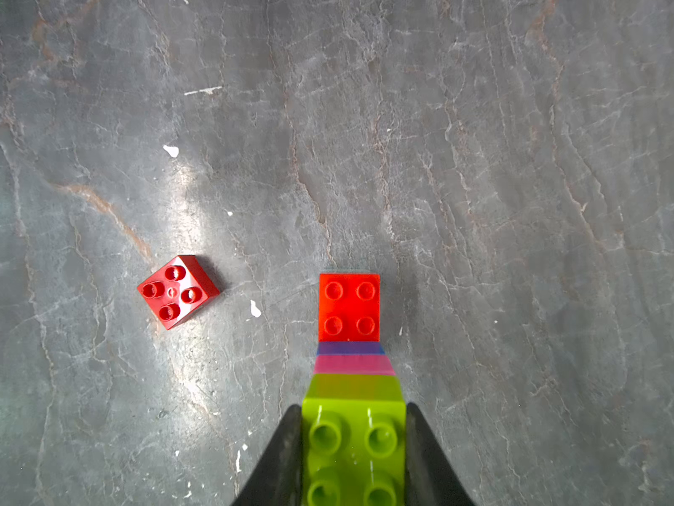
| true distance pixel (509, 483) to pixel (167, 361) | 26 cm. |
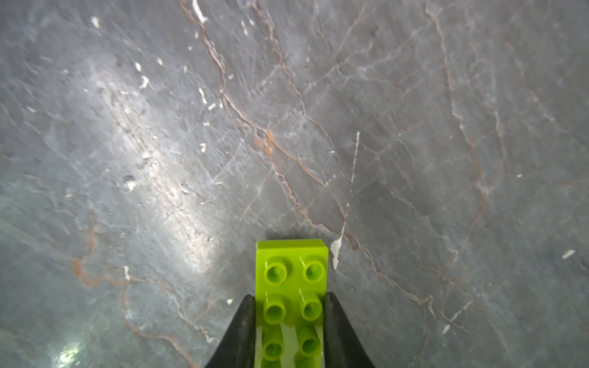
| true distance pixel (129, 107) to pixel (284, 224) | 8 cm. |
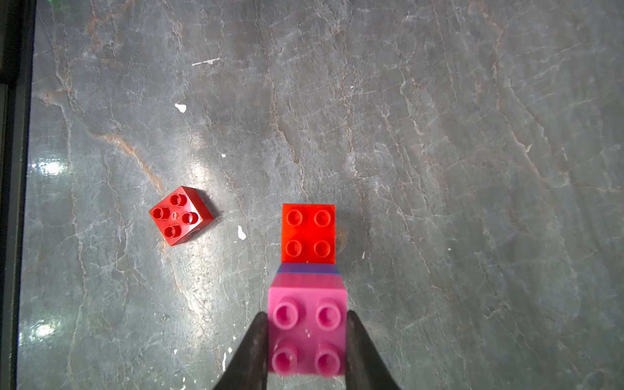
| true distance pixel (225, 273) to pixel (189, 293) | 3 cm. |
